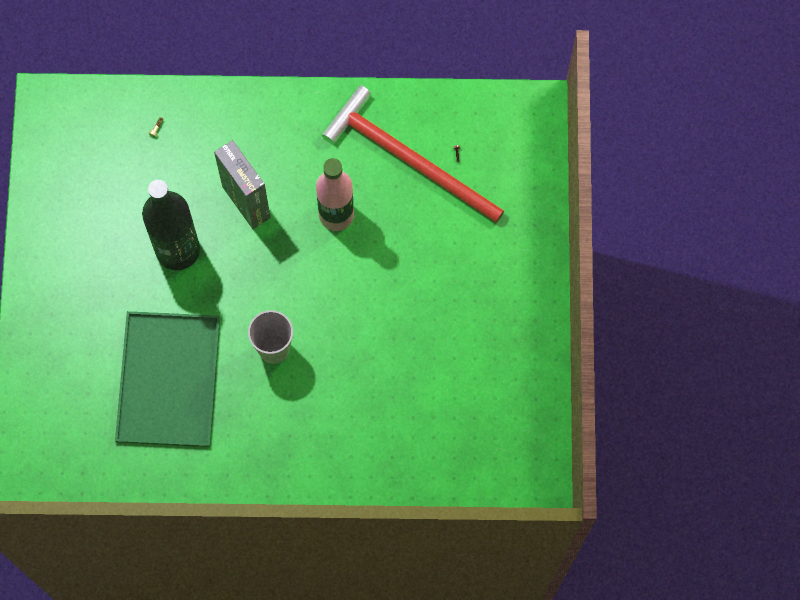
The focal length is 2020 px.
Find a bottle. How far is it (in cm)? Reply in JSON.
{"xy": [170, 227], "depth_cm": 321.0}
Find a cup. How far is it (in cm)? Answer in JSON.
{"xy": [271, 335], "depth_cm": 336.4}
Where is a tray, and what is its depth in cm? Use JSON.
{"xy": [167, 379], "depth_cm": 334.4}
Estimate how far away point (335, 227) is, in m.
3.404
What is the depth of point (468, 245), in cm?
341.6
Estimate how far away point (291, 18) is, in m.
4.518
